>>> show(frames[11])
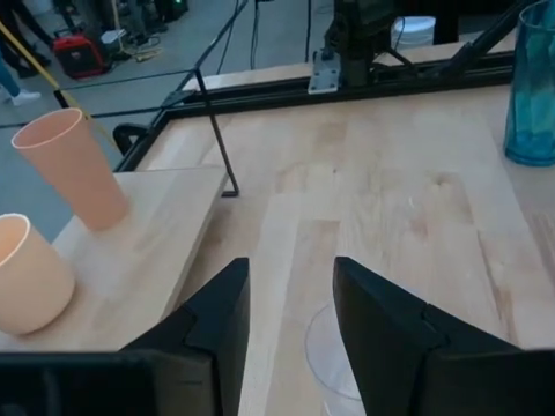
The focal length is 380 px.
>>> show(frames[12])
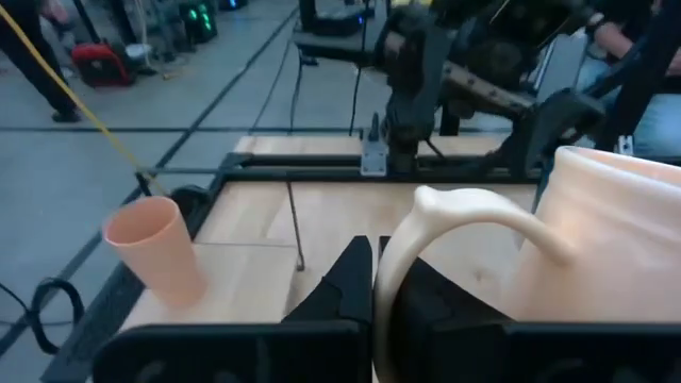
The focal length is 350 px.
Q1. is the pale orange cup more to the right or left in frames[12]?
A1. left

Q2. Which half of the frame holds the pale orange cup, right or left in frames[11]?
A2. left

